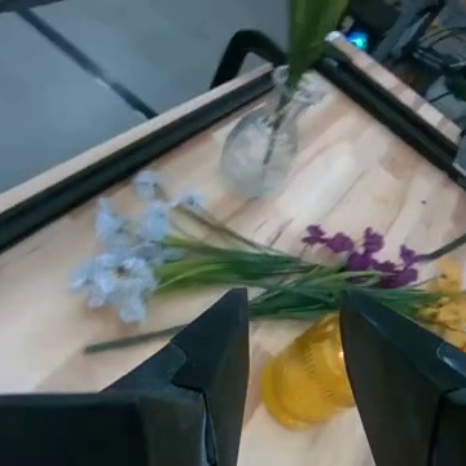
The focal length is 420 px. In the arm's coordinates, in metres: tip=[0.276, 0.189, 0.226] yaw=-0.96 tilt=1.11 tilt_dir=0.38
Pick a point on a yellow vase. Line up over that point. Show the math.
Yellow vase: pixel (307, 379)
Going straight down, the gripper lands: below the picture
Offset right in the picture ≈ 0.088 m
Offset up in the picture ≈ 0.049 m
Picture right, in the arm's axes = (cos(yaw), sin(yaw)) = (cos(-0.96), sin(-0.96)) = (0.574, -0.819)
Picture up, in the arm's axes = (-sin(yaw), cos(yaw)) = (0.819, 0.574)
Move = offset right × picture right + offset up × picture up = 0.088 × (0.574, -0.819) + 0.049 × (0.819, 0.574) = (0.091, -0.044) m
Goal = tip + move = (0.276, 0.189) + (0.091, -0.044) = (0.367, 0.145) m
Distance to move = √(0.091² + (-0.044)²) = 0.101 m
Lined up before the move (within 0.02 m)? 0.101 ≥ 0.02, so no
